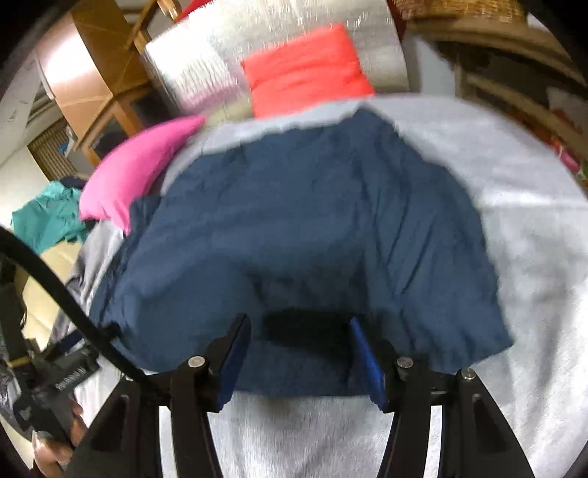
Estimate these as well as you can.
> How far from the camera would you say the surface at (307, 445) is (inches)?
Depth: 4.5 inches.
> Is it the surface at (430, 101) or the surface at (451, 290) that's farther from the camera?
I think the surface at (430, 101).
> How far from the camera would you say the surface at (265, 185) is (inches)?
That's 7.9 inches.
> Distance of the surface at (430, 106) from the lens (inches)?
Roughly 14.3 inches from the viewpoint.
